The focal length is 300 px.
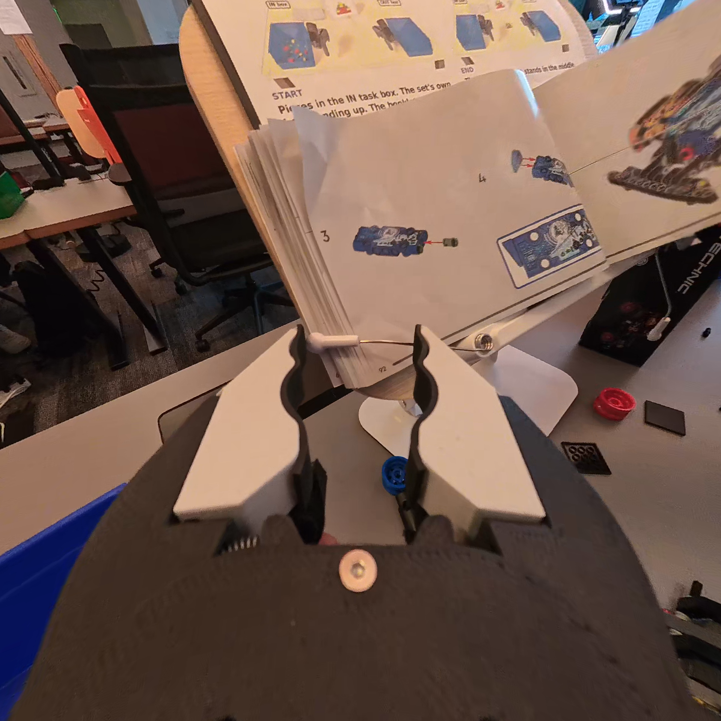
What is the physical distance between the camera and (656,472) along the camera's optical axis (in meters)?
0.282

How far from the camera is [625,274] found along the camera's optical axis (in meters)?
0.330

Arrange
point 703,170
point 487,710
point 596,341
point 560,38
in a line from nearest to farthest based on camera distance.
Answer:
point 487,710, point 703,170, point 560,38, point 596,341

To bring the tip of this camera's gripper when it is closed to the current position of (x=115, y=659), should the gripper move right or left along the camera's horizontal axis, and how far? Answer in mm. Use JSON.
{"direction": "left", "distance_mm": 33}

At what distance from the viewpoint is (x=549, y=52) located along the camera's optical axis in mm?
229

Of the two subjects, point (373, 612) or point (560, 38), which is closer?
point (373, 612)

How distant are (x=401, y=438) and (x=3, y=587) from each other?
0.298 metres

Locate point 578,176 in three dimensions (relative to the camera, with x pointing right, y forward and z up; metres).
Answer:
(0.138, 0.192, 0.117)

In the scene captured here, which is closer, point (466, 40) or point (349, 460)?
point (466, 40)

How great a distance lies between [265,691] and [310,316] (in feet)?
0.422

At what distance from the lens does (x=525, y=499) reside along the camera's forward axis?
2.50 inches

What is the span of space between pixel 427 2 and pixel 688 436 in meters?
0.435

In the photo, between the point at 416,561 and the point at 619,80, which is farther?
the point at 619,80

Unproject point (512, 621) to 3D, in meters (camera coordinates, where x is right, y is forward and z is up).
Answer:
(0.022, 0.044, -0.038)

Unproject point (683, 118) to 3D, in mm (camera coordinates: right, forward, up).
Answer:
(191, 179, 143)

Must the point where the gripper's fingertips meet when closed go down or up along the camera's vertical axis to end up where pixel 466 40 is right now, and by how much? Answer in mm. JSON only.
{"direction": "up", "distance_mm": 198}

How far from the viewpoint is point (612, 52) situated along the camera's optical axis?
0.188 meters

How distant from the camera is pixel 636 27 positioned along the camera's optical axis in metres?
3.572

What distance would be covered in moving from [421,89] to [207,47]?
4.64 inches

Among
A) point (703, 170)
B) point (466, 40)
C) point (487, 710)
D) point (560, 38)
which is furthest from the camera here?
point (560, 38)

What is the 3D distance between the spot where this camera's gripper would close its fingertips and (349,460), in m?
0.200

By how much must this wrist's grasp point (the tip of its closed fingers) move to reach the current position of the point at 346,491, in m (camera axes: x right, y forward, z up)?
(-0.013, 0.138, -0.141)

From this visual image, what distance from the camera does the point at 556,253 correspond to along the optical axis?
176 millimetres

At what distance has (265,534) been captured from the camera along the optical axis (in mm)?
57

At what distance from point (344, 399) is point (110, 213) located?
50.32 inches

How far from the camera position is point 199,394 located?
0.389 meters

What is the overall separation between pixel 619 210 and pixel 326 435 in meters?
0.304
